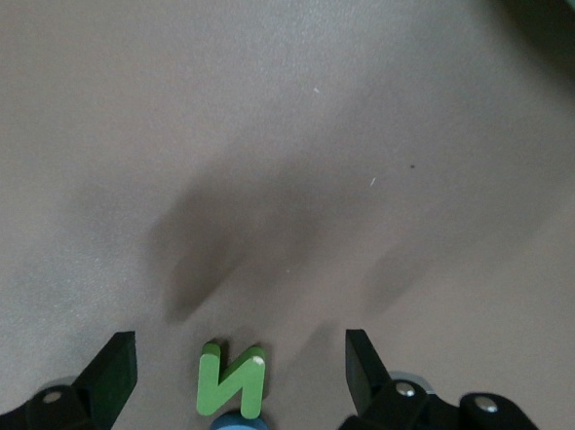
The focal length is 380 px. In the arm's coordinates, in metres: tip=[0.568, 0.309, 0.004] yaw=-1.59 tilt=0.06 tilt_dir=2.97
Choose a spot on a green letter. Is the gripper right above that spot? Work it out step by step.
Green letter: at (245, 375)
Where the gripper would land: (241, 328)
Error right in the picture ≈ 0.001 m
Error up in the picture ≈ -0.021 m
Picture right, in the arm's axes = (cos(yaw), sin(yaw)) = (cos(-1.59), sin(-1.59)) = (-0.019, -1.000)
Picture up, in the arm's axes = (-sin(yaw), cos(yaw)) = (1.000, -0.019)
Move = error right × picture right + error up × picture up = 0.001 × (-0.019, -1.000) + (-0.021) × (1.000, -0.019) = (-0.021, -0.001) m
Target = tip + move = (0.568, 0.309) + (-0.021, -0.001) = (0.547, 0.308) m
Distance to move = √((-0.021)² + (-0.001)²) = 0.021 m
Lined up (within 0.02 m)? 0.021 ≥ 0.02, so no
